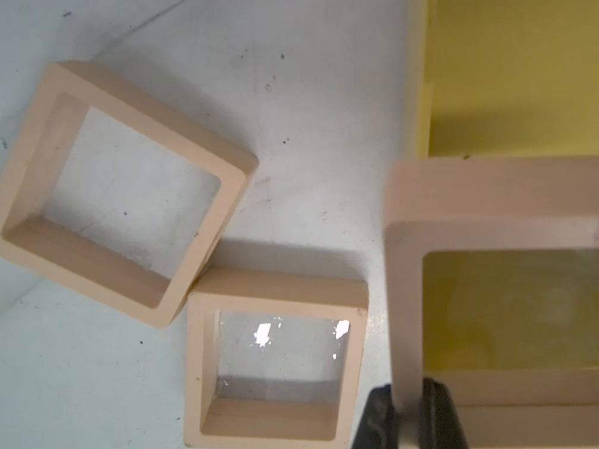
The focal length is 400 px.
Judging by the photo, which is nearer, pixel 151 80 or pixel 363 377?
pixel 151 80

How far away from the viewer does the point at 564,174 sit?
6.8cm

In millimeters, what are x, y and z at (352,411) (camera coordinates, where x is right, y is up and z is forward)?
(25, -76, 185)

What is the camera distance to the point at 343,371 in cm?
18.0

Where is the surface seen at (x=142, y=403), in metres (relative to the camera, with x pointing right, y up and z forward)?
(-0.067, -0.074, 0.213)

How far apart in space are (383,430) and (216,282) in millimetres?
106

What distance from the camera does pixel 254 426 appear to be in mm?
194

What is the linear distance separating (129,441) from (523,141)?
0.720ft

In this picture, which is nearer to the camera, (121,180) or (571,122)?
(571,122)

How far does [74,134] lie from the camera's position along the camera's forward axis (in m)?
0.168

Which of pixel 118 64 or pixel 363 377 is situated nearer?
pixel 118 64

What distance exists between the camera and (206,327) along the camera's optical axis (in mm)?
180

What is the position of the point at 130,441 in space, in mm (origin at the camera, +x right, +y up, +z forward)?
(-73, -92, 222)

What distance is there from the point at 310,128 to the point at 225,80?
0.114 ft

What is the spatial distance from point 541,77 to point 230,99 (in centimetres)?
12.0

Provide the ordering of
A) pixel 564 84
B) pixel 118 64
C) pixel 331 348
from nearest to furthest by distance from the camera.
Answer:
pixel 564 84
pixel 118 64
pixel 331 348

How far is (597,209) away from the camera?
5.9cm

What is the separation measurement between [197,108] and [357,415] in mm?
151

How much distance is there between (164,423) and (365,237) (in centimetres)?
12.7

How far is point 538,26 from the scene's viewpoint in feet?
0.418

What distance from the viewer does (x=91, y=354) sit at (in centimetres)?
20.5

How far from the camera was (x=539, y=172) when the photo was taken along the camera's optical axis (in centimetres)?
6.9

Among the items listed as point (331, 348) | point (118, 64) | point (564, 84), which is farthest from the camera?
point (331, 348)
